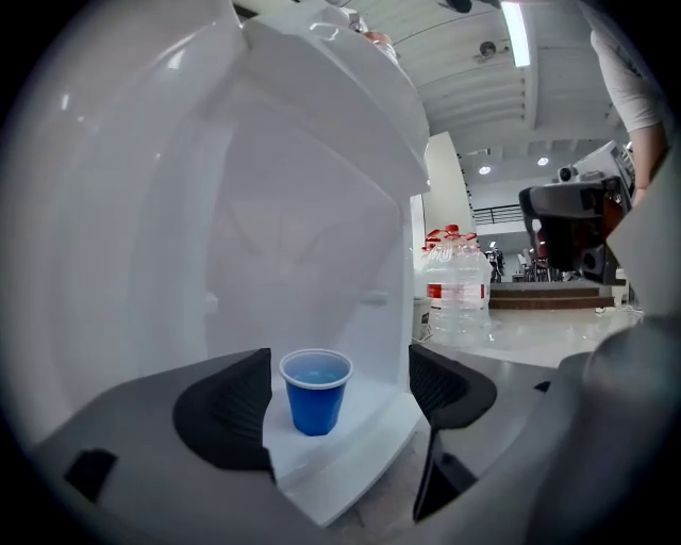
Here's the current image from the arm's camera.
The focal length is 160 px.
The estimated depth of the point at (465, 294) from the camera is 52cm.
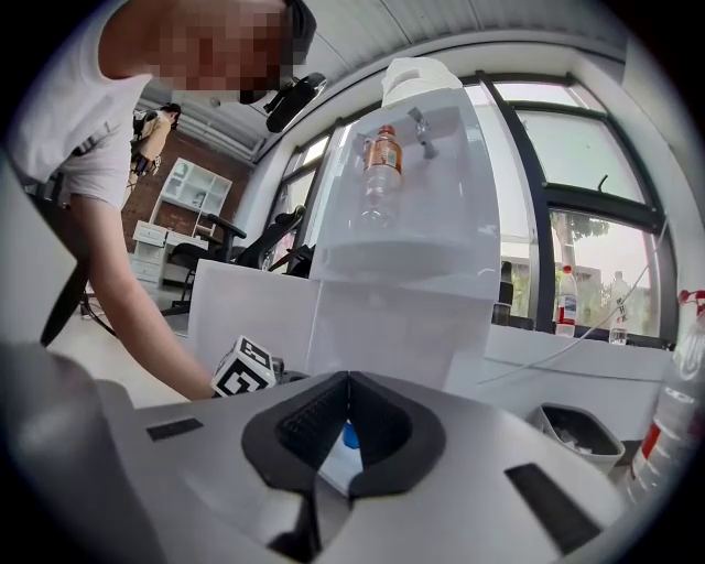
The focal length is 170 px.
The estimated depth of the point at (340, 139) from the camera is 157cm.
